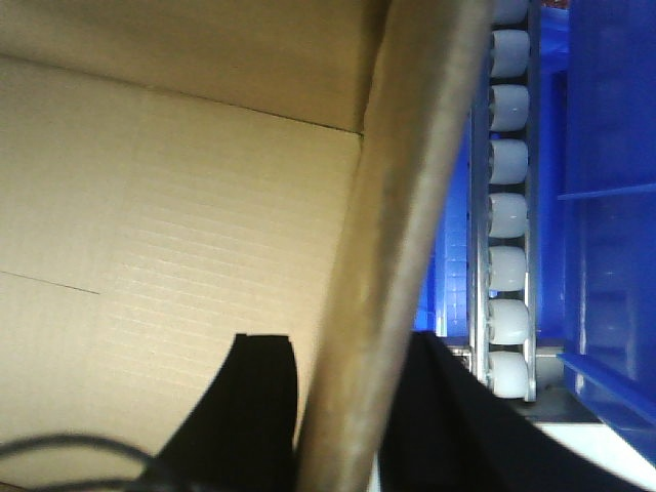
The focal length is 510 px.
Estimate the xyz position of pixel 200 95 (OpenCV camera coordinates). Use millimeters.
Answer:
(-74, -78, 298)

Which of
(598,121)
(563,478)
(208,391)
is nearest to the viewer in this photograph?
(563,478)

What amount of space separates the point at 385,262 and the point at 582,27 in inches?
11.87

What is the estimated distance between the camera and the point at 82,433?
0.29 m

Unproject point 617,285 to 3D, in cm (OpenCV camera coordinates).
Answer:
(14.9, 2.9, 26.3)

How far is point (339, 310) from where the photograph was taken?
0.270 ft

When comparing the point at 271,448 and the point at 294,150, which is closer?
the point at 271,448

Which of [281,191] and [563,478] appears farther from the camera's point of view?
[281,191]

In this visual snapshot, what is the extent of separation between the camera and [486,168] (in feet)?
1.08

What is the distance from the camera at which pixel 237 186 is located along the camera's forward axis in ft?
0.99

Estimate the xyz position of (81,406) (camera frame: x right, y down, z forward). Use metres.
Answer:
(-0.143, 0.103, 0.298)

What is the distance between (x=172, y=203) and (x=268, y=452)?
9.84 inches

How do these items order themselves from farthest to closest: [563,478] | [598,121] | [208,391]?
[598,121]
[208,391]
[563,478]

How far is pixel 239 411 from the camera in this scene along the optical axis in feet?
0.27

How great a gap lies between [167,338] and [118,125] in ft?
0.42

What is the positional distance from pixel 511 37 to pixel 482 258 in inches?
5.72

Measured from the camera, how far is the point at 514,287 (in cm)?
33.1

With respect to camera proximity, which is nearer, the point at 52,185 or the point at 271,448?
the point at 271,448

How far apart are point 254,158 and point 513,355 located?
0.676 feet

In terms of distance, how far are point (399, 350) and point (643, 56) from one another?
0.803 ft

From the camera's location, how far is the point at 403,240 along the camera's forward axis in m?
0.06

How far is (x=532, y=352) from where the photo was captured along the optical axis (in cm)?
33.2

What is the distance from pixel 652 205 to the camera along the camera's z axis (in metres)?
0.23
